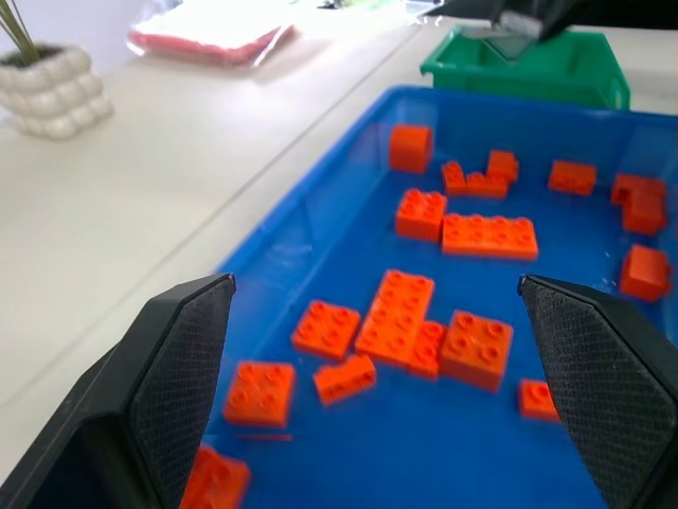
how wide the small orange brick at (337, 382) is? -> 1.7 cm
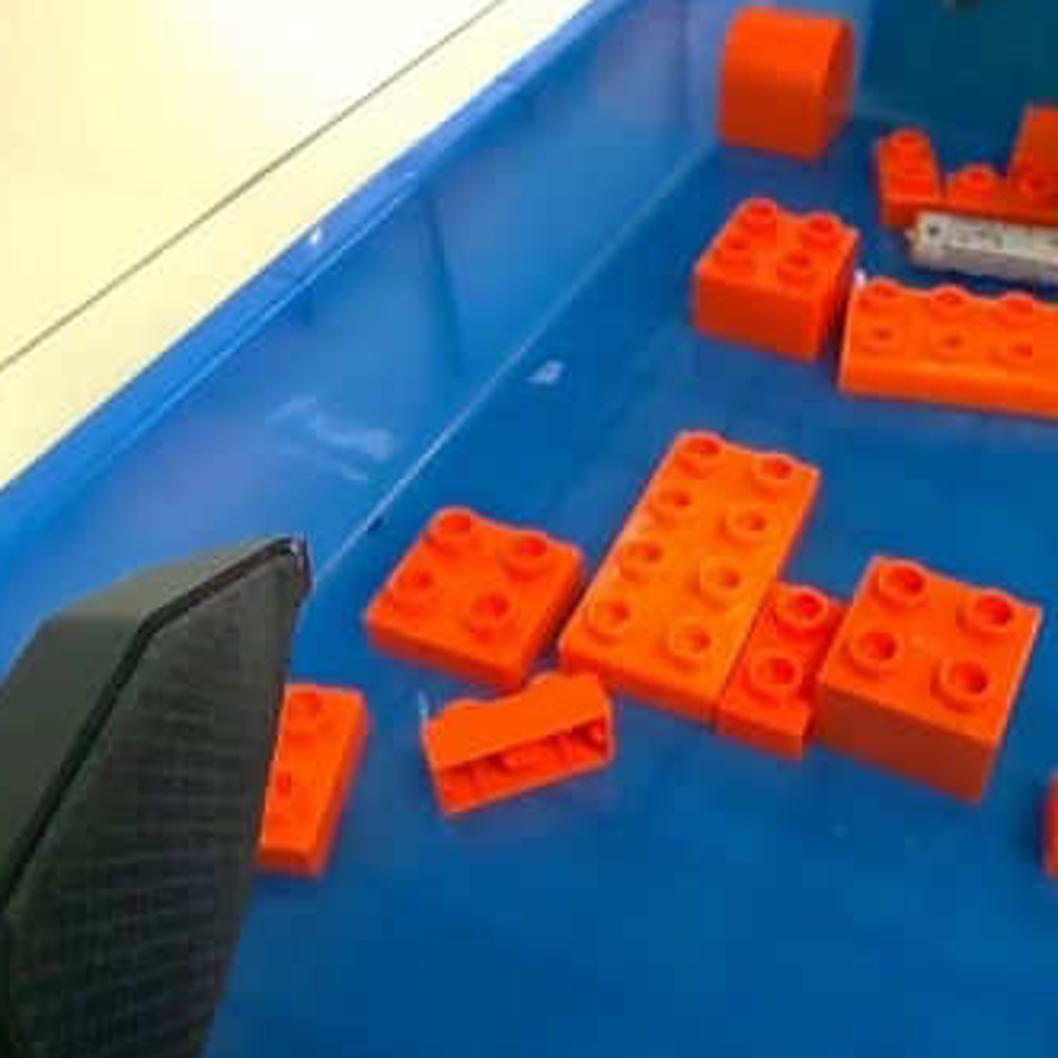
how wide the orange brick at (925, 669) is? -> 2.9 cm
